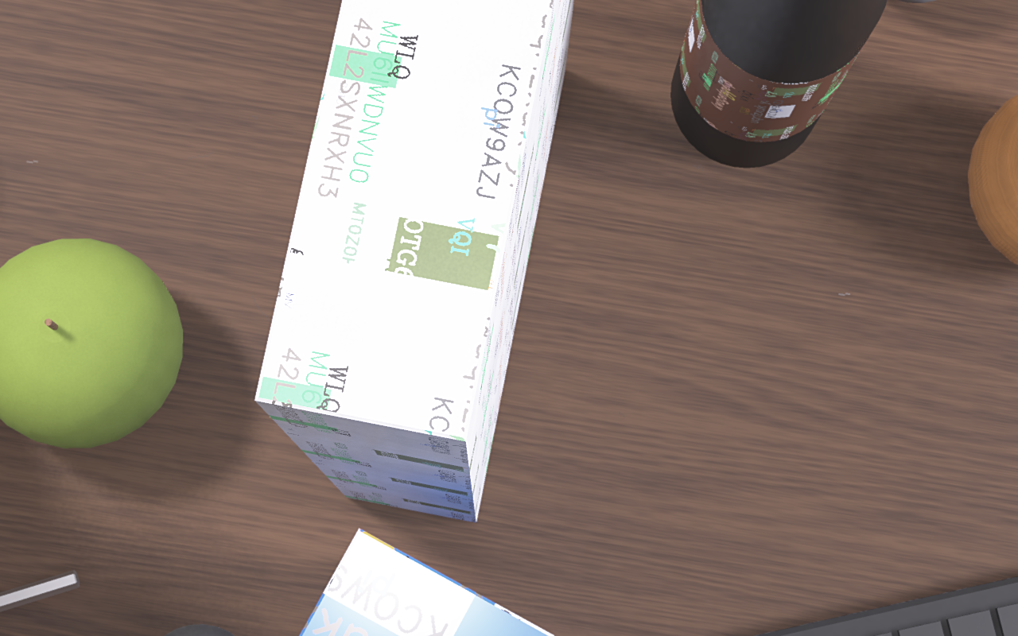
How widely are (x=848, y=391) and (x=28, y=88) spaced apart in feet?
1.137

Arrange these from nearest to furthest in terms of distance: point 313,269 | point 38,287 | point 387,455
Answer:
point 313,269 → point 387,455 → point 38,287

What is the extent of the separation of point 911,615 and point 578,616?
12.5cm

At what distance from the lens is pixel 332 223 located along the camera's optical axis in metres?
0.461

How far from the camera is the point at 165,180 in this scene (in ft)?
2.497

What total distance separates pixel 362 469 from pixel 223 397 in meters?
0.167

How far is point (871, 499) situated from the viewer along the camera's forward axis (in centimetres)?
74.2

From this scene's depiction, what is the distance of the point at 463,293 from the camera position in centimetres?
45.9

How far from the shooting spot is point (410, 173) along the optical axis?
46.4 centimetres

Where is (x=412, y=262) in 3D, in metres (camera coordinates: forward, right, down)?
(0.460, -0.023, -0.013)

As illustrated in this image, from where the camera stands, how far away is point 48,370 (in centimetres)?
67.7

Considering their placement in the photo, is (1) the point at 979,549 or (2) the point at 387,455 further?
(1) the point at 979,549

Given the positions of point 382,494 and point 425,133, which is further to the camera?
point 382,494

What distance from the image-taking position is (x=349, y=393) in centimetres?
45.4

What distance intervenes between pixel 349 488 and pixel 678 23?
236mm

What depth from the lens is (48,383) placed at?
67.8cm

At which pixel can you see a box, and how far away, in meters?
[414,244], 0.461 meters

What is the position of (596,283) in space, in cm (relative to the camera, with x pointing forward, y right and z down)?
(75.5, 3.5, -1.4)
